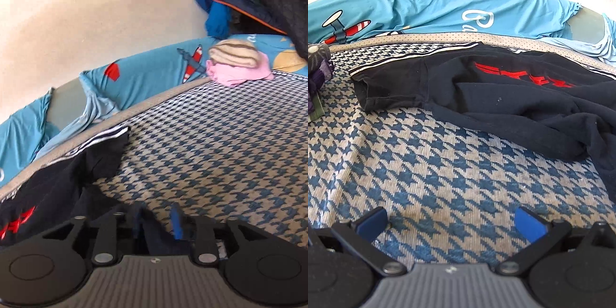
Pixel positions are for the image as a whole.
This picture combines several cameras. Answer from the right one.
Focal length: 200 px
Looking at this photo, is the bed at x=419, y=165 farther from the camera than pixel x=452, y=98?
no
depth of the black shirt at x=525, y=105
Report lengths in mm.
201mm from the camera.
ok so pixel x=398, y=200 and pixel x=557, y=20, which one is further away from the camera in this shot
Probably pixel x=557, y=20.
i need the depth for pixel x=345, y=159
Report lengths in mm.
169mm, roughly.
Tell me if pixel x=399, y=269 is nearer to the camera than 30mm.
no
